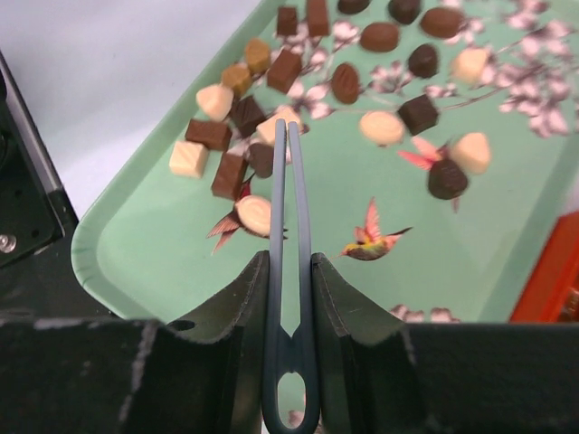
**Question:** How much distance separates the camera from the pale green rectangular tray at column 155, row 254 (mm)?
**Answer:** About 280 millimeters.

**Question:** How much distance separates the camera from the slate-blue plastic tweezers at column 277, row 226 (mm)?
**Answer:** About 150 millimeters.

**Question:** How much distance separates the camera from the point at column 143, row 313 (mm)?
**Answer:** About 265 millimeters.

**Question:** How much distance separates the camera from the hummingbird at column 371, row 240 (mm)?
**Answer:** About 279 millimeters.

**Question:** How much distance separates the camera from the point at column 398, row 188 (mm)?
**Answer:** About 289 millimeters.

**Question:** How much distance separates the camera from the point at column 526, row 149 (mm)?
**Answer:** About 297 millimeters.

